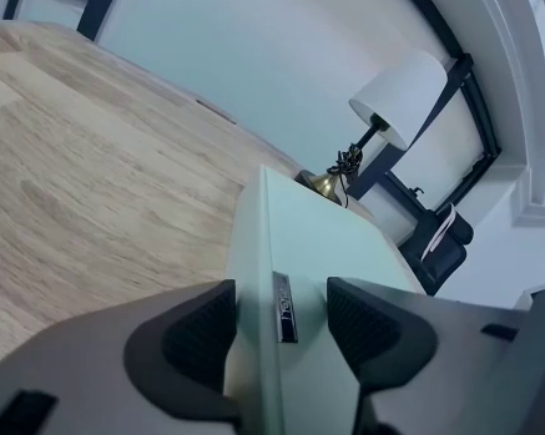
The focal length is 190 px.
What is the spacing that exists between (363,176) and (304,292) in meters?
0.996

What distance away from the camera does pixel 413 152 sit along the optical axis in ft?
2.896

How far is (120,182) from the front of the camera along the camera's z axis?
138 millimetres

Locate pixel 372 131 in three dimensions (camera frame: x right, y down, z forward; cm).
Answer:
(20.3, -17.0, 32.6)

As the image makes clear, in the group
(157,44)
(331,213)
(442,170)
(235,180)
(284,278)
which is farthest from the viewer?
(442,170)

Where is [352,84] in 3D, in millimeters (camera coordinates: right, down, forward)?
(361, -595, 677)

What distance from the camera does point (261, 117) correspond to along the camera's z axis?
762 millimetres

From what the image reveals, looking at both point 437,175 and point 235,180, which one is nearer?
point 235,180

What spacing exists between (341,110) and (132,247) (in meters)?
0.921

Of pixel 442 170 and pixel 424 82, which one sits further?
pixel 442 170

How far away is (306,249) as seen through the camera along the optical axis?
127 mm

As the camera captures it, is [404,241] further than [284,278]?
Yes

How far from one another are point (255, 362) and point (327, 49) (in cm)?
94.4

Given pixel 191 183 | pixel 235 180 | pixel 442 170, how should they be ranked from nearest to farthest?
pixel 191 183 < pixel 235 180 < pixel 442 170

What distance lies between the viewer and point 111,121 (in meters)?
0.169

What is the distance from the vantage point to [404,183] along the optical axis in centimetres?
101.8

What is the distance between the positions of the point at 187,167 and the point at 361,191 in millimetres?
966

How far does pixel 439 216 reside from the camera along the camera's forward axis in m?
0.977

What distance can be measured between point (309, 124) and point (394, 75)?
58.6cm

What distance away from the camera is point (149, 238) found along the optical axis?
0.422 ft

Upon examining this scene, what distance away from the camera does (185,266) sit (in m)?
0.135

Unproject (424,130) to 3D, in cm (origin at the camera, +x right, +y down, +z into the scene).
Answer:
(81.4, -44.4, 76.1)

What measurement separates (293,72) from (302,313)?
85.5cm
